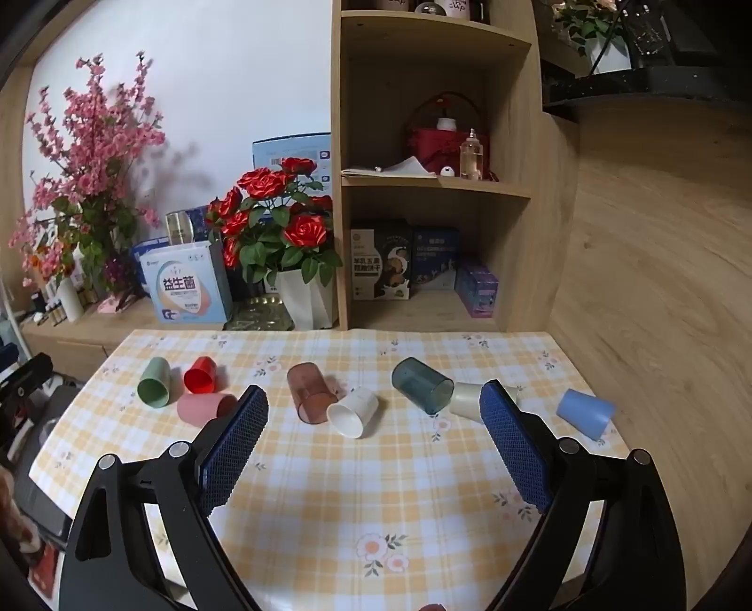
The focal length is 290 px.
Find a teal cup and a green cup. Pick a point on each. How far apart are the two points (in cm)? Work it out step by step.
Teal cup: pixel (429, 389), depth ≈ 44.3 cm
Green cup: pixel (152, 389), depth ≈ 46.1 cm
Gap in the image plane ≈ 54.5 cm
Depth gap = 46.1 - 44.3 = 1.8 cm
Distance = sqrt(gap in the image plane^2 + depth gap^2) = sqrt(54.5^2 + 1.8^2) = 54.5 cm
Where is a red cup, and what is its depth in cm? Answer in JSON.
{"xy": [199, 378], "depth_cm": 50.0}
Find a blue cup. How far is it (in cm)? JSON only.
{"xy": [586, 412], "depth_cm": 37.6}
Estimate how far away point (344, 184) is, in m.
0.521
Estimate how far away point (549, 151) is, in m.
0.468
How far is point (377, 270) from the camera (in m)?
0.834
